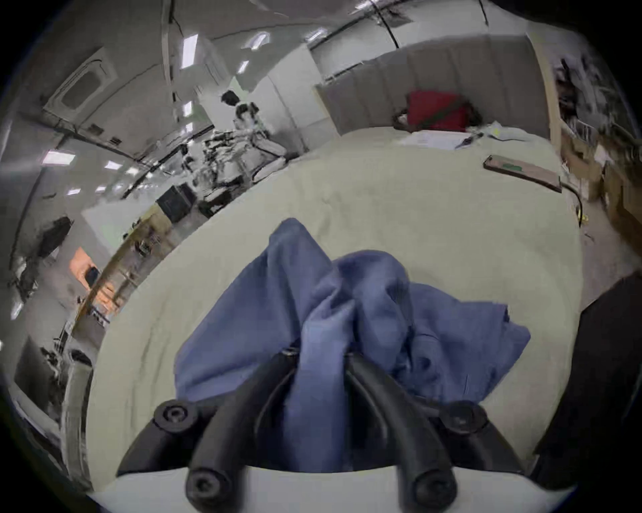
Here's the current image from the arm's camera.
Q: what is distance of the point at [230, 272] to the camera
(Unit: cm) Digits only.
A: 33.0
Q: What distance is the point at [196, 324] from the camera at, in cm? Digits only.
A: 25.4
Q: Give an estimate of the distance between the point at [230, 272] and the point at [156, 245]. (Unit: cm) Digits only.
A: 692.1
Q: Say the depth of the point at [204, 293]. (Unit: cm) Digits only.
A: 31.6
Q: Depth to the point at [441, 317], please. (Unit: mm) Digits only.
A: 150
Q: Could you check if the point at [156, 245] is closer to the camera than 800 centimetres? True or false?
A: True
